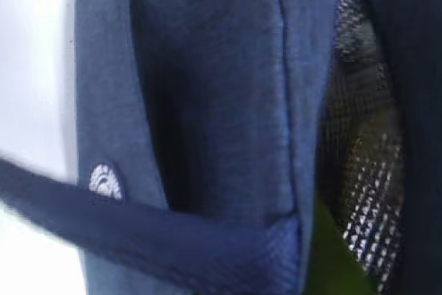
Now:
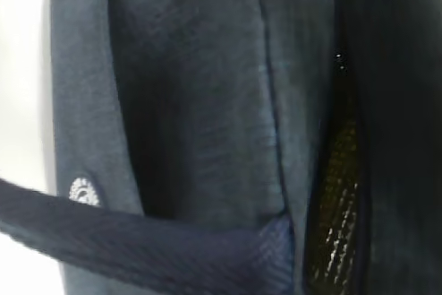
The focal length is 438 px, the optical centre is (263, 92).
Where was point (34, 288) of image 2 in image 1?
[57, 275]
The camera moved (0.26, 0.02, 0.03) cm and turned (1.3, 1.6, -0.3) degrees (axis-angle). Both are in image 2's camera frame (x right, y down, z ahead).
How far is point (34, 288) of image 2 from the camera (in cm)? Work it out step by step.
Match in image 1: (57, 275)
Lens distortion: small
Corrected for the turn = (57, 275) rotated by (-1.3, -1.6, 0.3) degrees = (39, 288)
Disparity in x = 39 - 34 = 5 px, too small to triangulate
Depth ≈ 27.3 cm
